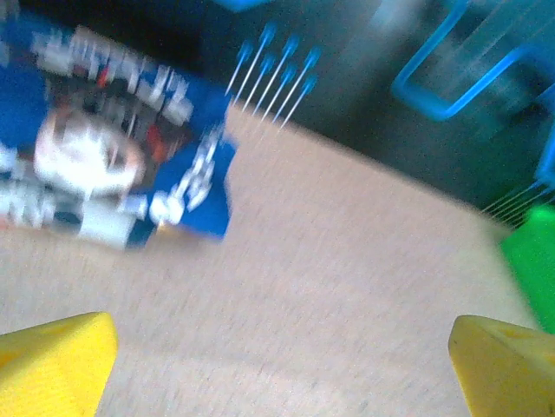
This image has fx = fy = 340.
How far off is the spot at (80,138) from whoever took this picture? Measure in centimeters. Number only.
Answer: 28.1
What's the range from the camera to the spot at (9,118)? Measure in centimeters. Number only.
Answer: 27.3
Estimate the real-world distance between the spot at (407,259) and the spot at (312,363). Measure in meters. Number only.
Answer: 0.261
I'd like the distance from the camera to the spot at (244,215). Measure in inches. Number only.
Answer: 17.4
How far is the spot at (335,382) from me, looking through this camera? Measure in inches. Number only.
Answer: 14.7
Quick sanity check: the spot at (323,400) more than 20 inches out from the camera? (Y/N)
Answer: N
